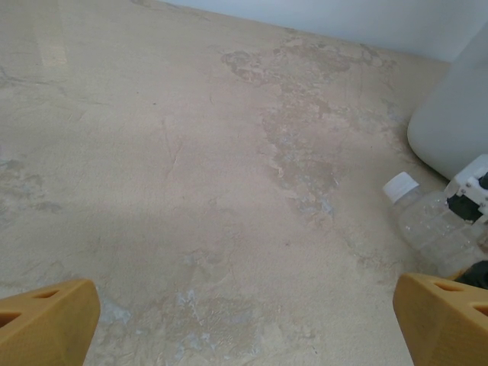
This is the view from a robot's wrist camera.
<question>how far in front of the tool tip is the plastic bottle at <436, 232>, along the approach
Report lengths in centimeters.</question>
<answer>Around 16.4 cm.</answer>
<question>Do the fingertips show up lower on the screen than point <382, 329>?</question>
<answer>No.</answer>
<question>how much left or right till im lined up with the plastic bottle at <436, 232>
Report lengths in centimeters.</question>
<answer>Right: 18.6 cm.</answer>
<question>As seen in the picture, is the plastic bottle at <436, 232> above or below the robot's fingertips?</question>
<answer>Above.</answer>
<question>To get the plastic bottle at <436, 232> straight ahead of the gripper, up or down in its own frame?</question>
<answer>Down.</answer>
